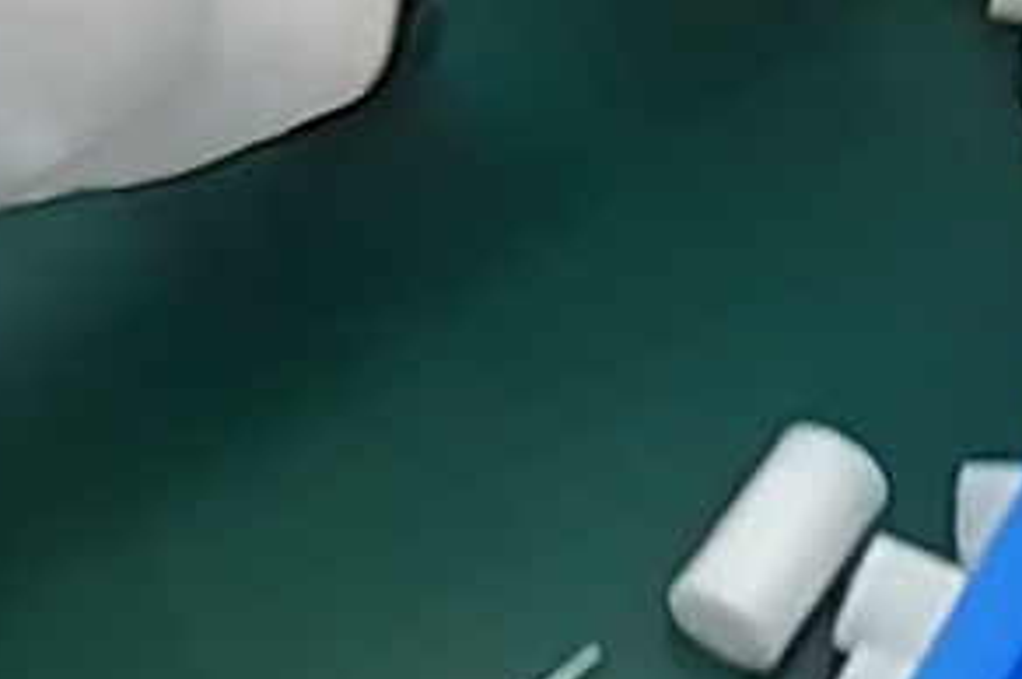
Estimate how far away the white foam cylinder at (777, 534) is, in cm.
39.0
